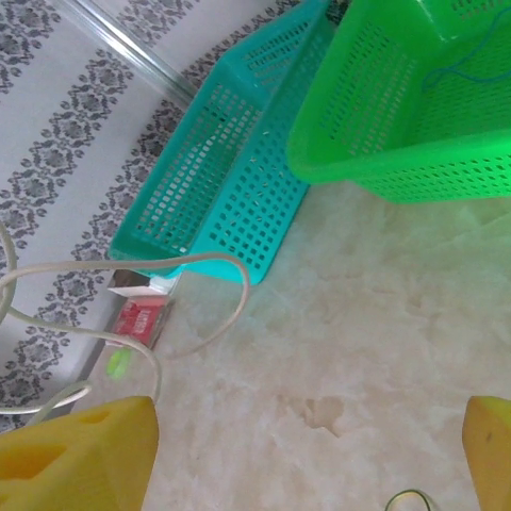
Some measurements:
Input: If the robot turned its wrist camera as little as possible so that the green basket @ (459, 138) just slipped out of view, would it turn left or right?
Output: left
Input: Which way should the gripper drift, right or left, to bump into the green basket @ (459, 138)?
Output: right
